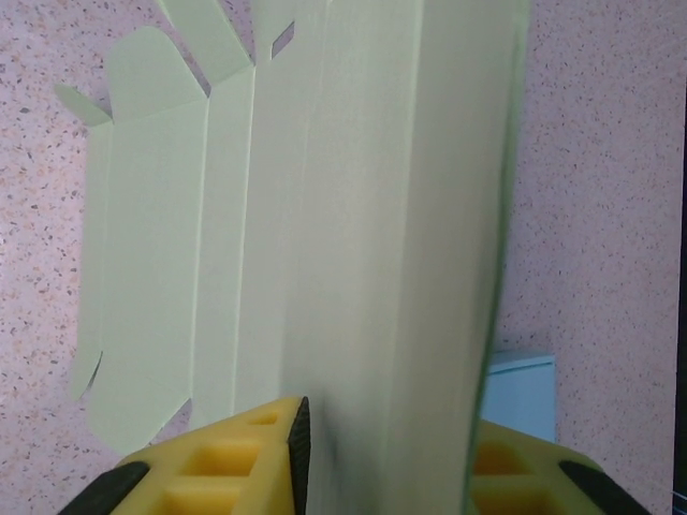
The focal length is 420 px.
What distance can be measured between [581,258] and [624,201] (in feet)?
0.285

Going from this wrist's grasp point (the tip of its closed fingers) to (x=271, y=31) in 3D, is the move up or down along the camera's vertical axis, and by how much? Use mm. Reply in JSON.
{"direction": "up", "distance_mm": 114}

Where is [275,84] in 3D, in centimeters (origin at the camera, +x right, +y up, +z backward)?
(-2.4, 6.1, -14.3)

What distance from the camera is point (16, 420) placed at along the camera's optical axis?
27.1cm

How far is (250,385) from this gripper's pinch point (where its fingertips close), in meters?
0.069

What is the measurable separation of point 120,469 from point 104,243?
0.231 m

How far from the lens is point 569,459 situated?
0.206 feet

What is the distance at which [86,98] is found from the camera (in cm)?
27.5

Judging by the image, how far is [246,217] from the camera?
162mm

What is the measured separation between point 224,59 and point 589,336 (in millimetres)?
440

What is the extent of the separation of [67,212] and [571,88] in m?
0.463

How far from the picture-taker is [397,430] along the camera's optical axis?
6.5cm

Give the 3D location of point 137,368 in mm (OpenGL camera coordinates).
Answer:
(-112, -58, -225)

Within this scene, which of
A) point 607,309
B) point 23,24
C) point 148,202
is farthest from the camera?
point 607,309

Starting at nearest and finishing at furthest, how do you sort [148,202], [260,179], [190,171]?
[260,179]
[190,171]
[148,202]

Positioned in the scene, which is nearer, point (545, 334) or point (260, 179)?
point (260, 179)

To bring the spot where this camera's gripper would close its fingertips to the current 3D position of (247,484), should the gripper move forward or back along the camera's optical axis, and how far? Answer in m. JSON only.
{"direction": "back", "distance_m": 0.036}

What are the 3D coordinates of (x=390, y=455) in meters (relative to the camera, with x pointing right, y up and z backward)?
(0.007, -0.030, -0.065)

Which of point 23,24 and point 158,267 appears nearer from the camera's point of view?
point 158,267

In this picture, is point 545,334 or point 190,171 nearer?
point 190,171

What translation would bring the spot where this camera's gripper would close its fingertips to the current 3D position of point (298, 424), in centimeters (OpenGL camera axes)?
(-1.0, 0.5, 1.6)

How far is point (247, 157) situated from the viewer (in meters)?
0.163

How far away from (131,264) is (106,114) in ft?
0.334

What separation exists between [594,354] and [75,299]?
48.1 cm

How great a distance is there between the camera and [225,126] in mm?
177

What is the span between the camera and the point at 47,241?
275mm

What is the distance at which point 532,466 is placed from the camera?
61 millimetres
